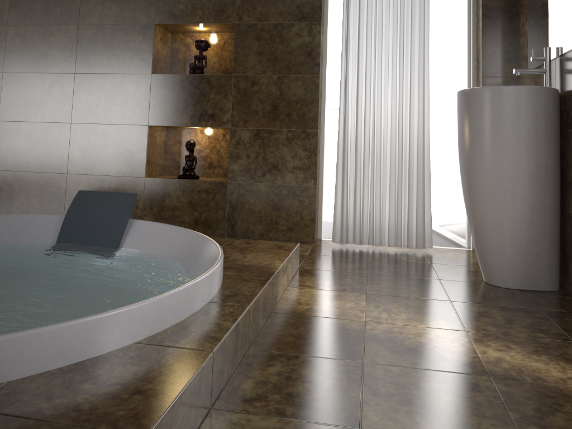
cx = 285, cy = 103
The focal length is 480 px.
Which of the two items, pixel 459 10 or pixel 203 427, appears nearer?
pixel 203 427

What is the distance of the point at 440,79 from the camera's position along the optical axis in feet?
12.4

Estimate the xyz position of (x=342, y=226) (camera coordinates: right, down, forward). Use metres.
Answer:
(0.35, 0.75, 2.96)

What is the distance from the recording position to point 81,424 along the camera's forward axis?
0.80m

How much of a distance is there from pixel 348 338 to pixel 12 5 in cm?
340

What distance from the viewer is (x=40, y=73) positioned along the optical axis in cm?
351

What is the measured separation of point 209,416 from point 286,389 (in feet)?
0.70

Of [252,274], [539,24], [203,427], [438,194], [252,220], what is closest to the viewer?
[203,427]

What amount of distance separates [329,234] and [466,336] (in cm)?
200

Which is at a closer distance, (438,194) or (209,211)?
(209,211)

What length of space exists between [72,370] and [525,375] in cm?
115

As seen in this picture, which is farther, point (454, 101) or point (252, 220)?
point (454, 101)

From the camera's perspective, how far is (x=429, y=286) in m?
2.15

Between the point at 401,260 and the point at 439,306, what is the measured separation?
31.1 inches

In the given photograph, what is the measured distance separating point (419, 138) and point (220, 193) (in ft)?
4.35

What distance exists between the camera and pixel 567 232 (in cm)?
213

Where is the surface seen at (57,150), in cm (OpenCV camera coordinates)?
(-162, 33, 343)

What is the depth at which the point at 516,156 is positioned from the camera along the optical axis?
6.89 ft

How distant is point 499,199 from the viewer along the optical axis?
6.98 ft

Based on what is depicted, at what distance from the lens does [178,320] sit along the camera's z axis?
4.18 ft

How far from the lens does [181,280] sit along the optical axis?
180 cm

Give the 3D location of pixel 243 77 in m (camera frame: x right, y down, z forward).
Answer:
(-0.29, -0.17, 3.24)

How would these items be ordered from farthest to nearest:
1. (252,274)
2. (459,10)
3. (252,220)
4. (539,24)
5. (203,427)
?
1. (459,10)
2. (252,220)
3. (539,24)
4. (252,274)
5. (203,427)
